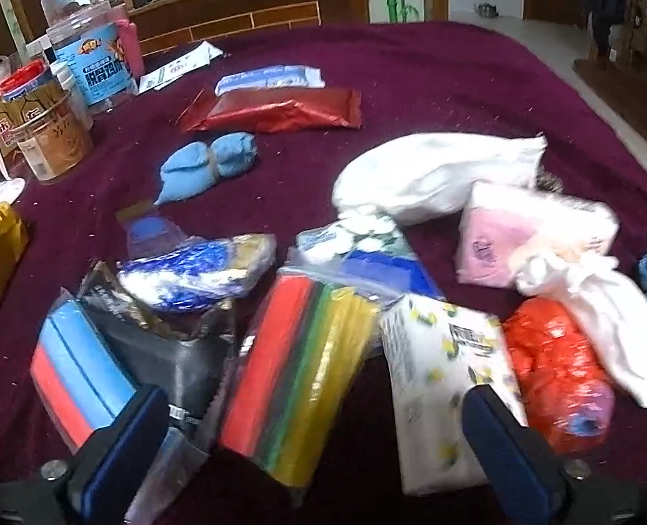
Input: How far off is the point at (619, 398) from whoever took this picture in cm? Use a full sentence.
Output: Along the camera's viewing axis, the point at (619, 398) is 13.9 cm out.
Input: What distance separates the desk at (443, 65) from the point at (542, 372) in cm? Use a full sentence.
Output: The estimated distance from the point at (542, 372) to the desk at (443, 65) is 40.8 cm.
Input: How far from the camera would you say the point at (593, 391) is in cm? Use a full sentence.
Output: The camera is separated from the point at (593, 391) by 11.7 cm.
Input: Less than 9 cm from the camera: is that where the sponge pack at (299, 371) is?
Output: No.
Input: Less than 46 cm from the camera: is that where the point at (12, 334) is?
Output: Yes.
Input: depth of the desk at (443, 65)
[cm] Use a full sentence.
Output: Seen from the camera, the desk at (443, 65) lies at a depth of 41.7 cm.
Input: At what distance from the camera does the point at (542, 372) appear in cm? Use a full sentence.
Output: Seen from the camera, the point at (542, 372) lies at a depth of 13.4 cm.
